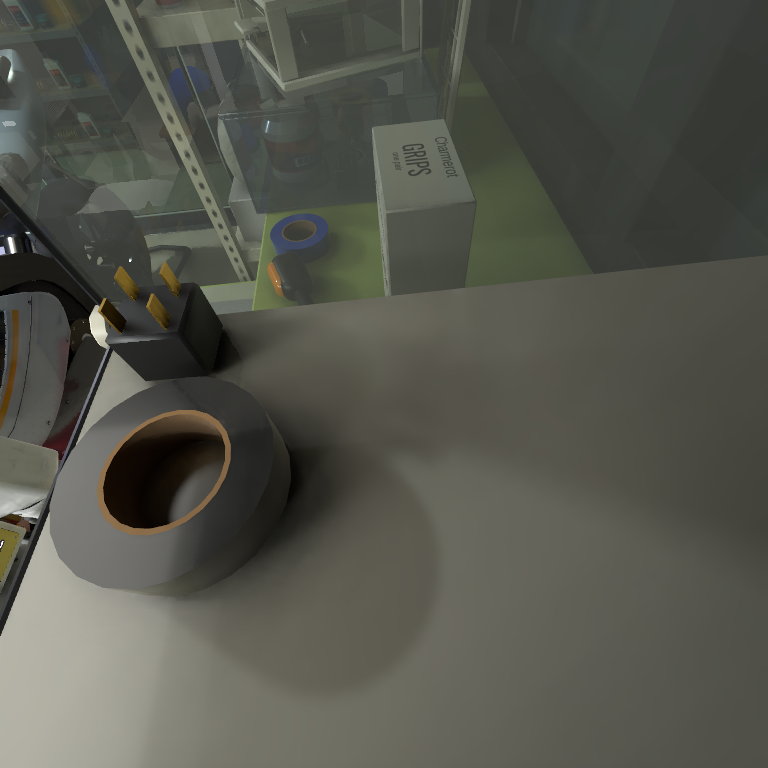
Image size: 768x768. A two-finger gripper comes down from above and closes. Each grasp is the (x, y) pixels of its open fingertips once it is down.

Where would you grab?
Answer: [[72, 618], [274, 386]]

